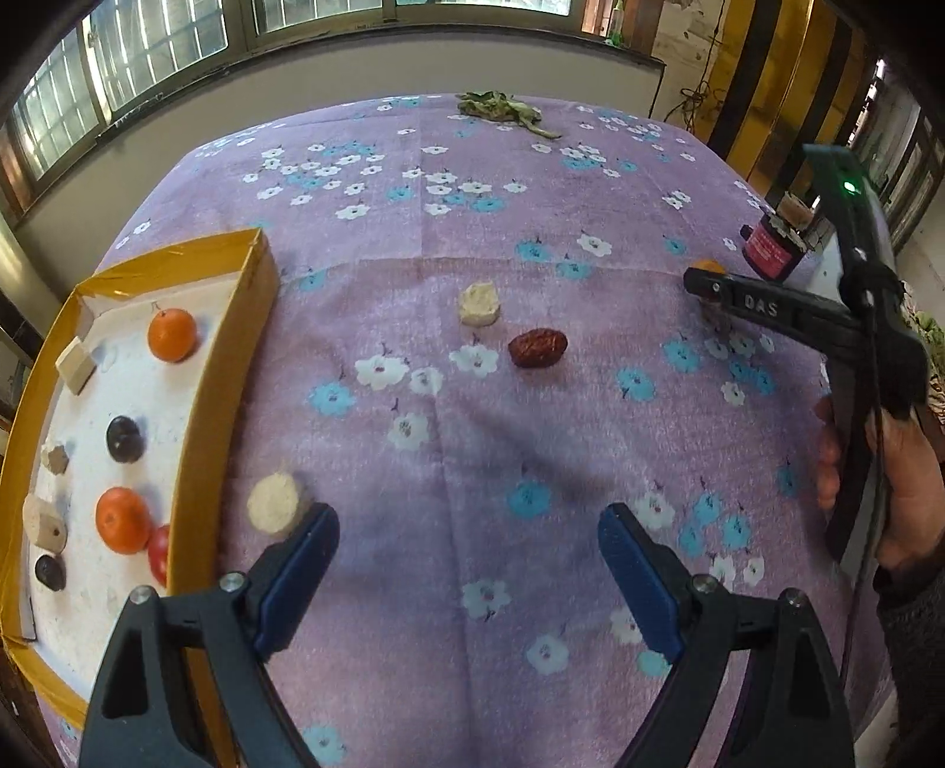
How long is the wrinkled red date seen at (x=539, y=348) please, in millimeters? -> 30
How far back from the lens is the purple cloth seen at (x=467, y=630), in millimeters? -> 129
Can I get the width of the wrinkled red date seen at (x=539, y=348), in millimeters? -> 20
